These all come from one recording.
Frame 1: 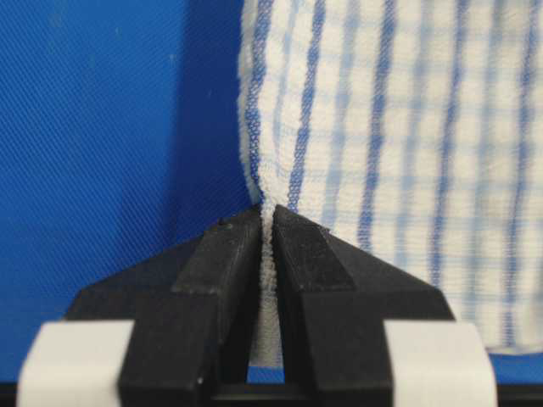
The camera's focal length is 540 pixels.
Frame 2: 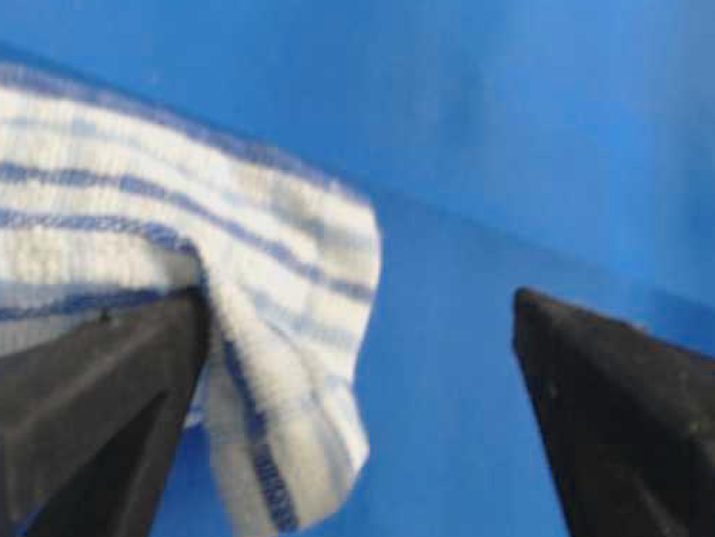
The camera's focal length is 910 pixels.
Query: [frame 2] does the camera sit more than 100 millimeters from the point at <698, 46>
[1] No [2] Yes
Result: 2
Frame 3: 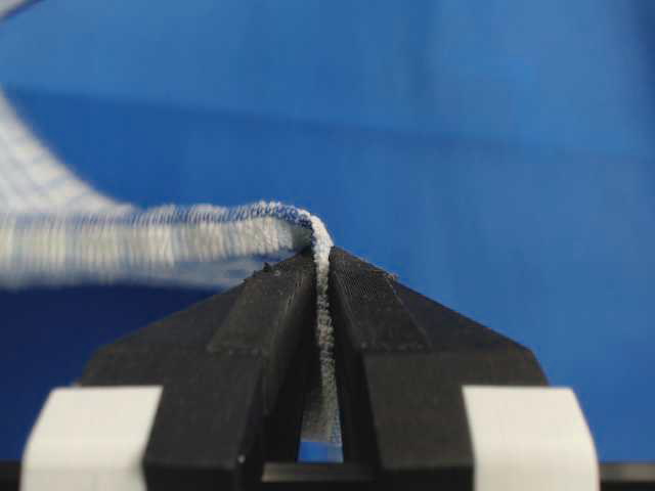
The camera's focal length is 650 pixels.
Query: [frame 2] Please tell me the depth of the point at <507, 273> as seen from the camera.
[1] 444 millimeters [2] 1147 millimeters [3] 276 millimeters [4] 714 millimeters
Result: 3
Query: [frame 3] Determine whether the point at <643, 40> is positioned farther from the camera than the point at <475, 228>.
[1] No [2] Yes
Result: 2
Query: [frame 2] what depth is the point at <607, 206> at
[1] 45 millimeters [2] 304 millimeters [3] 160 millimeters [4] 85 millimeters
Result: 2
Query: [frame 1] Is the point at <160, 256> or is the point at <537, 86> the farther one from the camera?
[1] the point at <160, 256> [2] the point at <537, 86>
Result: 2
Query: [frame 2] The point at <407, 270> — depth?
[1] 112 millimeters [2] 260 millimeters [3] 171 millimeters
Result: 2
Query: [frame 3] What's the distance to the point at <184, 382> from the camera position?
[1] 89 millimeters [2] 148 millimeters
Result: 1
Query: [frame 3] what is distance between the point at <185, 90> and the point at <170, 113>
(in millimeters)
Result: 16 millimeters.
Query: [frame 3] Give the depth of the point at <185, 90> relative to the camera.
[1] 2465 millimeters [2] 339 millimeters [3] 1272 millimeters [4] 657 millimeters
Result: 2
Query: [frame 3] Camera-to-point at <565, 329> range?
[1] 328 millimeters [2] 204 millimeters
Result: 1
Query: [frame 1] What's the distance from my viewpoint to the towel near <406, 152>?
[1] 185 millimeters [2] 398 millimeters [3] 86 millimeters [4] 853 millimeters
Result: 1
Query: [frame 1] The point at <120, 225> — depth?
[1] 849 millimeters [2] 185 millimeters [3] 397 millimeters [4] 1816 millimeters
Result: 2
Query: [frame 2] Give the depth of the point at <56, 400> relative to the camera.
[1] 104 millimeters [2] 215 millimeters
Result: 1
